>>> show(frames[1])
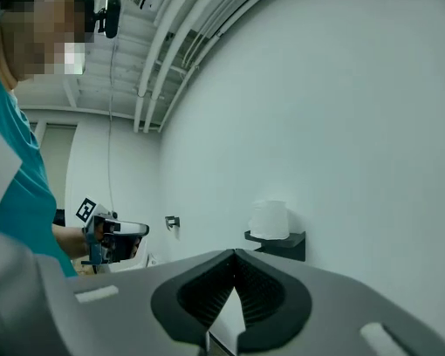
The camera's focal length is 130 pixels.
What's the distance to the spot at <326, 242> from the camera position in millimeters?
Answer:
Seen from the camera, the spot at <326, 242> lies at a depth of 256 millimeters.
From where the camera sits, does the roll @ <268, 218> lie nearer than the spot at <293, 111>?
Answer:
yes
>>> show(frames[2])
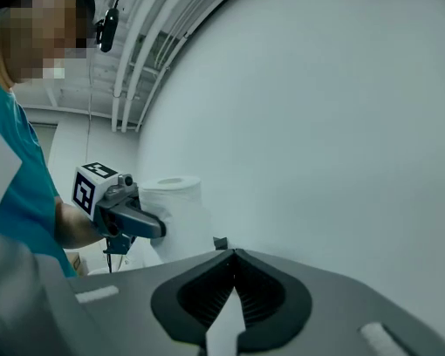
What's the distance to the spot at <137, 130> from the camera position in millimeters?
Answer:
Measured from the camera, the spot at <137, 130> is 2060 millimeters away.
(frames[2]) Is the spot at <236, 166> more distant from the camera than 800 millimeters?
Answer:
no
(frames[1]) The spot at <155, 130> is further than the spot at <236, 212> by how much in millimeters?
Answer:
From the camera, the spot at <155, 130> is more distant than the spot at <236, 212> by 1763 millimeters.
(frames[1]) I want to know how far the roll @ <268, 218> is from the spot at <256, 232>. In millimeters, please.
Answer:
The roll @ <268, 218> and the spot at <256, 232> sit about 52 millimeters from each other.
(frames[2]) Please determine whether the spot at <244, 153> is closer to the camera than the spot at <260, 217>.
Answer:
no
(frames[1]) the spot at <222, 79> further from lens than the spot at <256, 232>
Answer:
yes
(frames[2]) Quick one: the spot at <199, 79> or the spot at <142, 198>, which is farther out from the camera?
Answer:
Depth comparison of the spot at <142, 198> and the spot at <199, 79>: the farther is the spot at <199, 79>.
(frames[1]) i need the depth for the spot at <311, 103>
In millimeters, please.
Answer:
From the lens, the spot at <311, 103> is about 323 millimeters away.
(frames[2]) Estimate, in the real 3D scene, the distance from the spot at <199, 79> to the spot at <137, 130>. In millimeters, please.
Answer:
Measured in 3D, the distance from the spot at <199, 79> to the spot at <137, 130> is 2006 millimeters.
